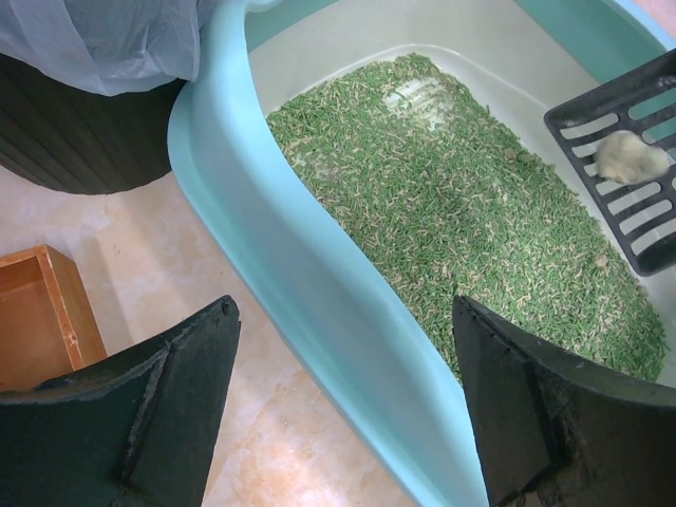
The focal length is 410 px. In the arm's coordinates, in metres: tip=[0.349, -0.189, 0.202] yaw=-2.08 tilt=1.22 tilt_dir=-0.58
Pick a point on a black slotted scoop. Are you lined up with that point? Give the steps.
Black slotted scoop: pixel (637, 102)
Spot straight below the gripper: (324, 336)
Gap right in the image ≈ 0.149 m
Gap up in the image ≈ 0.108 m
Image right, in the arm's axes = (cos(yaw), sin(yaw)) = (cos(-2.08), sin(-2.08)) = (-0.487, -0.873)
Image up, in the arm's axes = (-sin(yaw), cos(yaw)) = (0.873, -0.487)
Move = gap right × image right + gap up × image up = 0.149 × (-0.487, -0.873) + 0.108 × (0.873, -0.487) = (0.022, -0.183) m
Target = tip + move = (0.349, -0.189) + (0.022, -0.183) = (0.371, -0.372) m
Length of the move = √(0.022² + (-0.183)²) = 0.184 m
Lined up (within 0.02 m)? 0.184 ≥ 0.02, so no
